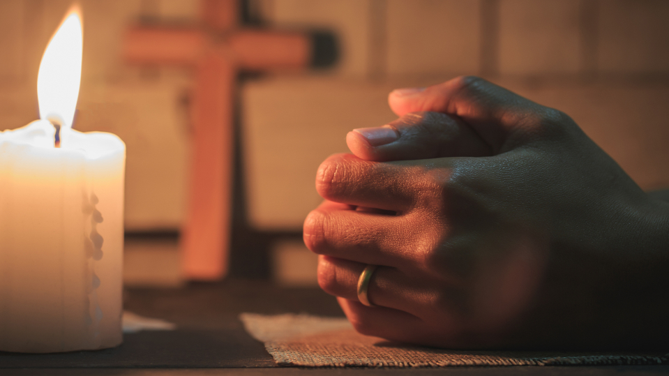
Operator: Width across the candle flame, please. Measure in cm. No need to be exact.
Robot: approximately 2 centimeters
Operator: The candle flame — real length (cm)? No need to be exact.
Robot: approximately 5 centimeters
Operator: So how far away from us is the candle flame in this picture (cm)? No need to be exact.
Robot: approximately 32 centimeters
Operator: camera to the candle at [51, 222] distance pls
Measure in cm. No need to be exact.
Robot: approximately 30 centimeters
